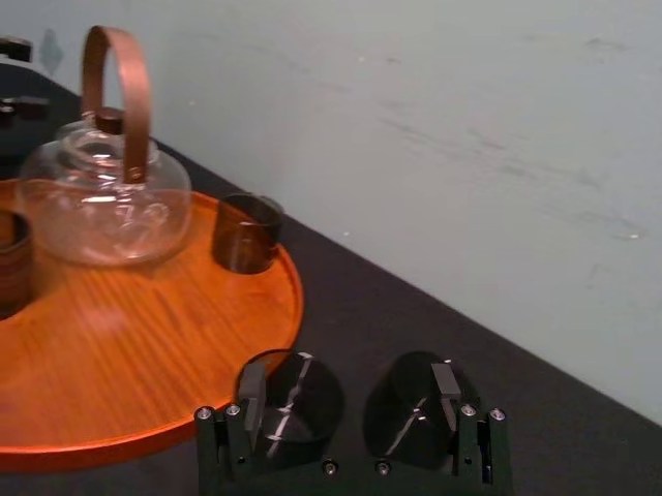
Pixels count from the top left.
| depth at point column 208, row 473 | 134 mm |
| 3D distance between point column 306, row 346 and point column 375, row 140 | 252 mm |
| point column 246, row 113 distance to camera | 547 mm |
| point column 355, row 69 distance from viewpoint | 456 mm |
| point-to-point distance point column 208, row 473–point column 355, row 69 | 432 mm |
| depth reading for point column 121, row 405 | 258 mm |
